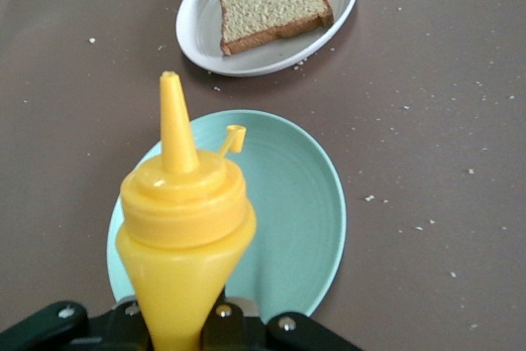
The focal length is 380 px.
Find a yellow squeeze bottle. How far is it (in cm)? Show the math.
Pixel: (187, 230)
Edges: (123, 209), (242, 253)
Size in the image = sqrt((242 - 123)^2 + (253 - 209)^2) = 127 px
Physical size ≈ 3.7 cm
Depth = focal length * physical size / size in the image = 380 * 3.7 / 127 = 11.1 cm
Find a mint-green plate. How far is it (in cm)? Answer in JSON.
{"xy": [288, 266], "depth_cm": 27.9}
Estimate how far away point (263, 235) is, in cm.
30.1
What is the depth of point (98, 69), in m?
0.493
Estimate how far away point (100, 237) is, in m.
0.366
